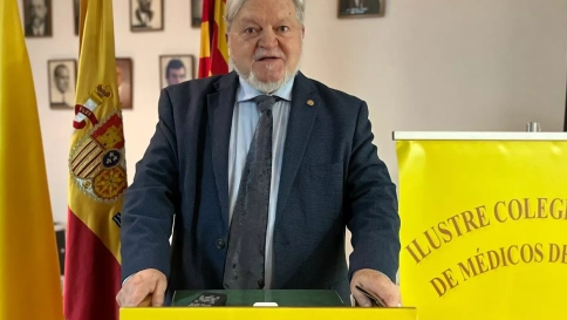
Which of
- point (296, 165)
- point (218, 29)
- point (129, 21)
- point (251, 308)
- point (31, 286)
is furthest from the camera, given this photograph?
point (129, 21)

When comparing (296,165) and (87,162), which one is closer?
(296,165)

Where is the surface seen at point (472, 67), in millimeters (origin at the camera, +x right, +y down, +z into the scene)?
(775, -379, 2257)

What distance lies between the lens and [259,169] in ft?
3.75

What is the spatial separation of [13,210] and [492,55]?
1.84 metres

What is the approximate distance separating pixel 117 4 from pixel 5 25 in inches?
57.8

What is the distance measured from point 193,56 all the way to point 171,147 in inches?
62.2

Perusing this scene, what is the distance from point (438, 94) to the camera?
7.58ft

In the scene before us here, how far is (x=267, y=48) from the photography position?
3.87ft

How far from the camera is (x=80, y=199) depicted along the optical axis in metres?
1.53

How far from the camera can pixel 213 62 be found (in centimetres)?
211

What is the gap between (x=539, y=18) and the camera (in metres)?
2.15

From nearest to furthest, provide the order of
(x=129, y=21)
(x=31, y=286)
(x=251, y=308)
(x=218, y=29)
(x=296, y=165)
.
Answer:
1. (x=251, y=308)
2. (x=296, y=165)
3. (x=31, y=286)
4. (x=218, y=29)
5. (x=129, y=21)

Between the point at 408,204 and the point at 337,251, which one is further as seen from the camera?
the point at 408,204

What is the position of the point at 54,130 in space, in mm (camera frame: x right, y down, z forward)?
(-1269, -162, 2967)

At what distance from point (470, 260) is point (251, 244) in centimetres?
74

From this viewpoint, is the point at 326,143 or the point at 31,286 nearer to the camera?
the point at 326,143

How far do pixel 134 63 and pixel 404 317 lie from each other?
2.39m

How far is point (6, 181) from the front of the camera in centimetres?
139

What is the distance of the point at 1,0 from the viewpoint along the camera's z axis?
1.39 m

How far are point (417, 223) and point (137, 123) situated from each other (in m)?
1.73

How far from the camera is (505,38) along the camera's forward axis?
7.22 ft

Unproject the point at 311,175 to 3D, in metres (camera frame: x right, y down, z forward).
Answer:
(0.06, 0.03, 1.15)
